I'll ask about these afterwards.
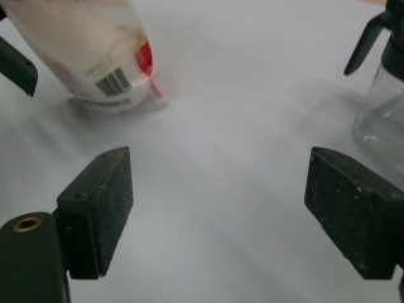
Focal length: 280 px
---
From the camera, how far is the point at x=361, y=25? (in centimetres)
28.3

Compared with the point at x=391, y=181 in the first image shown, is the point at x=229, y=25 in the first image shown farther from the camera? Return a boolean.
true

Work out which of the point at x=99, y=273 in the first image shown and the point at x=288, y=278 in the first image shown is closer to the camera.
point at x=99, y=273 in the first image shown

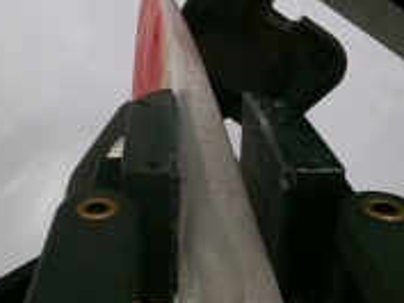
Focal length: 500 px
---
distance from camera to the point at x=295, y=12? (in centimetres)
42.8

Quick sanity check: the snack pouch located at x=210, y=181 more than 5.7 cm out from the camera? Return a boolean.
true

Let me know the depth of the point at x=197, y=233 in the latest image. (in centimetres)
8.6

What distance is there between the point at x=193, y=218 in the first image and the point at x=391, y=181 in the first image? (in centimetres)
13.7

